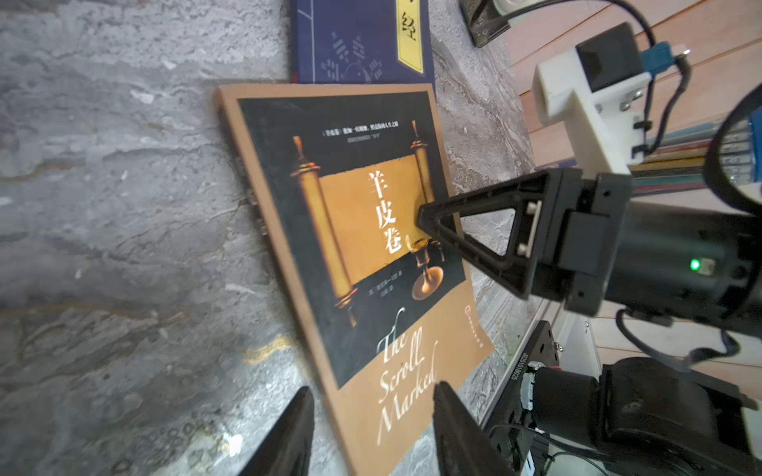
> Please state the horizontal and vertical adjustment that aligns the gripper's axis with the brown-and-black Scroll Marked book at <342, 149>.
left 18 mm, then up 63 mm
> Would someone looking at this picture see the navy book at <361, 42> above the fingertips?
yes
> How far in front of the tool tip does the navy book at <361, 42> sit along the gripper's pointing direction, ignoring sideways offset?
153 mm
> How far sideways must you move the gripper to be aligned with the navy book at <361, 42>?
left 9 mm
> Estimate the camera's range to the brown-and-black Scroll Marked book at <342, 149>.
156 mm
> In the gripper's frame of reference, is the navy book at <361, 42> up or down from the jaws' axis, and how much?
up 120 mm
